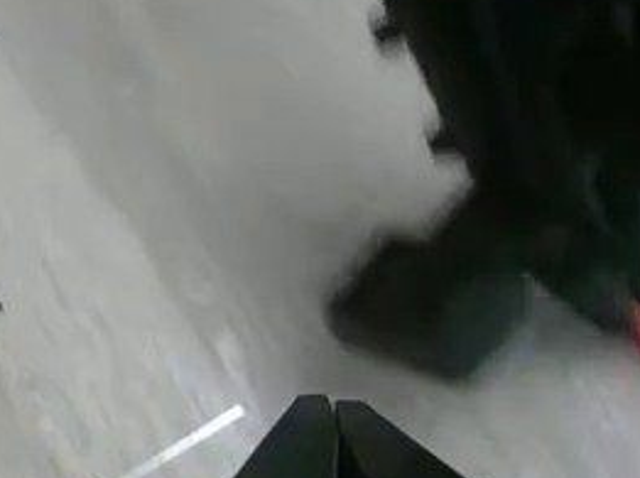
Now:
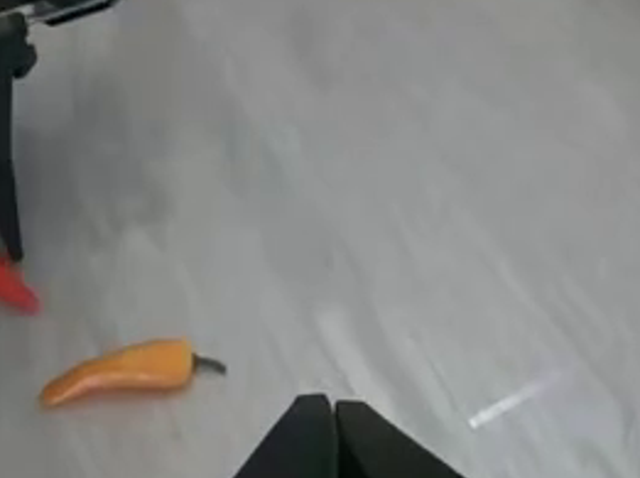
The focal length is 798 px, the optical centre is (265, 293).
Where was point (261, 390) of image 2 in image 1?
[44, 329]
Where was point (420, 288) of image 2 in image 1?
[210, 220]
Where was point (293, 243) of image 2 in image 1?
[78, 175]
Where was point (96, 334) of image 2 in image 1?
out of view
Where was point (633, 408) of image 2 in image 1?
hidden
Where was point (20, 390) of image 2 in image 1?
out of view
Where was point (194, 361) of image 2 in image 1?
out of view
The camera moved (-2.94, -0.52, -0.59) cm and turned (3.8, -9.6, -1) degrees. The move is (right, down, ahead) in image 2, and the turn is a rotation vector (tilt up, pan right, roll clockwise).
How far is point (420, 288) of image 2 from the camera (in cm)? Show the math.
In image 1: (210, 220)
Lens distortion: small
With the camera's turn undone = (210, 220) rotated by (-3.8, 9.6, 1) degrees = (345, 273)
Disparity in x = 345 - 420 = -75 px
Pixels from centre = 345 - 265 = 80 px
Depth = (focal length * move right - pixels from centre * move ahead) / disparity = (798 * (-2.94) - 80 * (-0.59)) / (-75) = (-2346.12 - (-47.2)) / (-75) = -2298.92 / (-75) = 30.7 cm
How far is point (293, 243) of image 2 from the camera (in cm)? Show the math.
In image 1: (78, 175)
Lens distortion: small
With the camera's turn undone = (78, 175) rotated by (-3.8, 9.6, 1) degrees = (217, 229)
Disparity in x = 217 - 293 = -76 px
Pixels from centre = 217 - 265 = -48 px
Depth = (focal length * move right - pixels from centre * move ahead) / disparity = (798 * (-2.94) - (-48) * (-0.59)) / (-76) = (-2346.12 - 28.32) / (-76) = -2374.44 / (-76) = 31.2 cm
